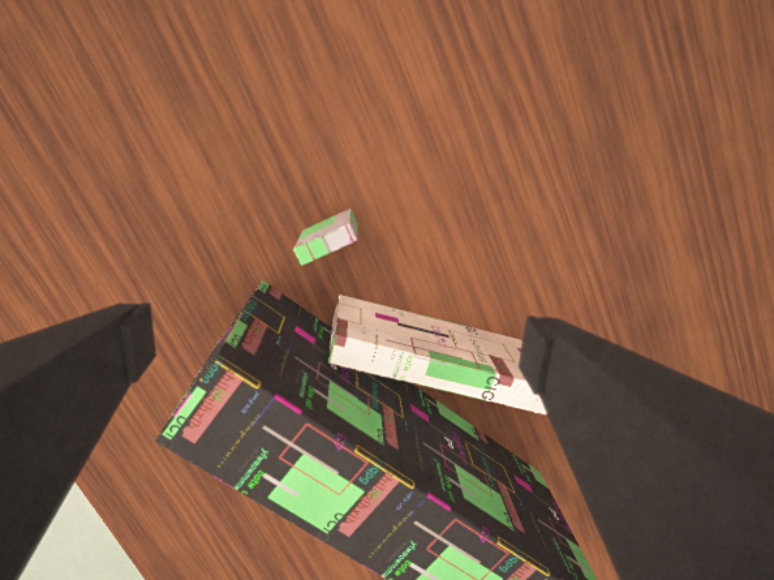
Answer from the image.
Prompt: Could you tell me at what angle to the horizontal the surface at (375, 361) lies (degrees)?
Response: 0 degrees

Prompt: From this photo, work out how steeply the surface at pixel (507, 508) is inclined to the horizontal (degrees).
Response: 90 degrees

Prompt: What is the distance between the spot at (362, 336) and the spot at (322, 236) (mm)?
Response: 54 mm

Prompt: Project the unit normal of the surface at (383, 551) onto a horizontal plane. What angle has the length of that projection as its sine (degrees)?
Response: 0 degrees

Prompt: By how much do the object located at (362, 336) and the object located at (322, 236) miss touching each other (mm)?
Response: 35 mm

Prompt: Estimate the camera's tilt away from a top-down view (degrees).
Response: 17 degrees

